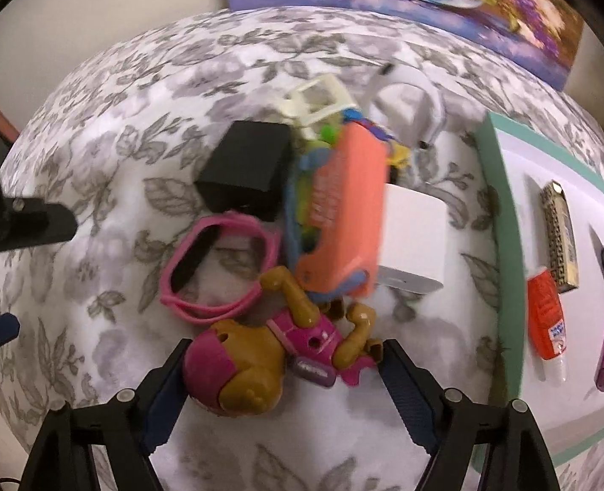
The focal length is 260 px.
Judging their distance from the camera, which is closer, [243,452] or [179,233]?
[243,452]

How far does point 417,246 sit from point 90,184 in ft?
0.808

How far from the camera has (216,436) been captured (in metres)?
0.100

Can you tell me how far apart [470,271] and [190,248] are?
151 mm

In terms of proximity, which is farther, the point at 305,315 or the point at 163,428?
the point at 305,315

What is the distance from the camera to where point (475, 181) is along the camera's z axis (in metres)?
0.146

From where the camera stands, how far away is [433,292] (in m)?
0.122

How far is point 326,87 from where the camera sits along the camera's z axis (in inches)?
5.58

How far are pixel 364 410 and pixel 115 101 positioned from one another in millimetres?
373

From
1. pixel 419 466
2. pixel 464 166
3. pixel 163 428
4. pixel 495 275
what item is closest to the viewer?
pixel 163 428

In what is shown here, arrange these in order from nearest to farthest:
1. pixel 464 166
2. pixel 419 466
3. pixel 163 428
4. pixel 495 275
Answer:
pixel 163 428
pixel 419 466
pixel 495 275
pixel 464 166

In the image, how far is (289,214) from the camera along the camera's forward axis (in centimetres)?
11.6

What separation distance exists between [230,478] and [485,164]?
9.76 inches

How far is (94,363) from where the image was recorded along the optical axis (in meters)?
0.114

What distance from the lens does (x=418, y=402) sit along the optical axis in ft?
0.222

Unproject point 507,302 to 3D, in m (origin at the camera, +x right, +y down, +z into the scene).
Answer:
(0.111, 0.027, 0.106)

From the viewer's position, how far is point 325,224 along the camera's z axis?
3.67 inches

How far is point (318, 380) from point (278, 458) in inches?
2.12

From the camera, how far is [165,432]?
0.061 metres

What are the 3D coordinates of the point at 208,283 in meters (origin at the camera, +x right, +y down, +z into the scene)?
(-0.049, 0.020, 0.130)

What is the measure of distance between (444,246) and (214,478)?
0.164 m

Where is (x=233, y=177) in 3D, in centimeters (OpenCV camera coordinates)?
(-3.2, -3.3, 11.9)
